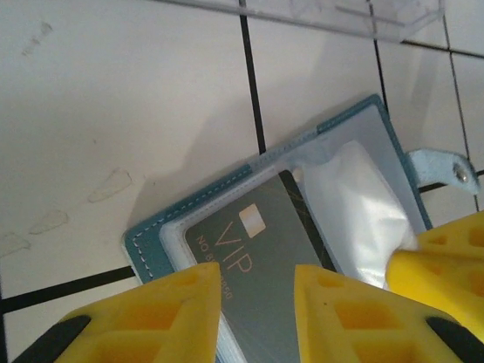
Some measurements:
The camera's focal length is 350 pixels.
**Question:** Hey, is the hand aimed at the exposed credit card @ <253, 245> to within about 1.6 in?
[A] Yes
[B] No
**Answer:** A

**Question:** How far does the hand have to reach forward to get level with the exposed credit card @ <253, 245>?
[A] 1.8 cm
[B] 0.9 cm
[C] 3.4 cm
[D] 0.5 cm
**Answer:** C

